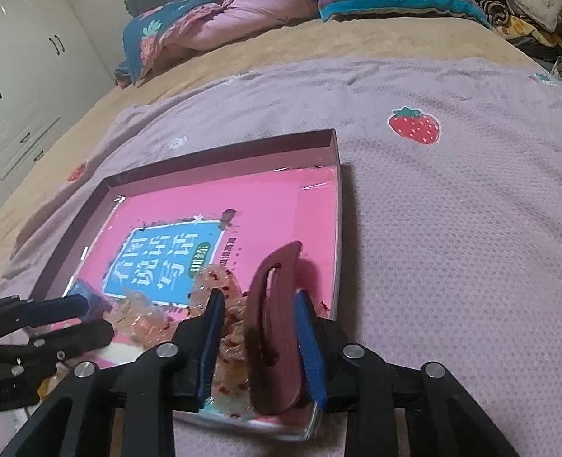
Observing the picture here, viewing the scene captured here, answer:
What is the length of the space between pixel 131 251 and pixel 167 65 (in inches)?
45.83

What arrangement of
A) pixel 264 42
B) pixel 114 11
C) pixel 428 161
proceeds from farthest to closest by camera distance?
pixel 114 11 > pixel 264 42 > pixel 428 161

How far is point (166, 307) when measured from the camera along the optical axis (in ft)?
0.644

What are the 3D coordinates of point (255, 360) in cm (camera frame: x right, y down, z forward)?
(-1.2, 6.5, 12.7)

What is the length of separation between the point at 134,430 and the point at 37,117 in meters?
2.585

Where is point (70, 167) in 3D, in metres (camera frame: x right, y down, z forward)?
(-0.581, -0.173, 0.595)

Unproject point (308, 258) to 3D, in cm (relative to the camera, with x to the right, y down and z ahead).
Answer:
(1.9, 2.1, 19.4)

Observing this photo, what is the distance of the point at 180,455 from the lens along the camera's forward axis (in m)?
0.118

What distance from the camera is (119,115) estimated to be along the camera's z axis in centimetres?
57.5

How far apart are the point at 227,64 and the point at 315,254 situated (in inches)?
27.27

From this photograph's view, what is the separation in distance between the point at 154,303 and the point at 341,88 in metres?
0.350

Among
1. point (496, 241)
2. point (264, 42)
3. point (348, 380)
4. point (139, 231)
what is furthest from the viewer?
point (264, 42)

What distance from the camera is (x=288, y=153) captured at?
25.3 centimetres

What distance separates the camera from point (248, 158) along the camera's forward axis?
0.265m

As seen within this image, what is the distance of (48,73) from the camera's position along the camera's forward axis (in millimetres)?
1458

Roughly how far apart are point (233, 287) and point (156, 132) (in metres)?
0.365

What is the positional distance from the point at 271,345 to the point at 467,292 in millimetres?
120

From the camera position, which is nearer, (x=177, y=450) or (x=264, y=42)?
(x=177, y=450)

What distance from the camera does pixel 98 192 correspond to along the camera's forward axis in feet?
1.008

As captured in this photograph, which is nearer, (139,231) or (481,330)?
(481,330)

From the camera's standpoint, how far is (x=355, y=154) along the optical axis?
0.807 ft

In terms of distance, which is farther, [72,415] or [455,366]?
[455,366]

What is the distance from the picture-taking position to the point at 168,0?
1.366 meters
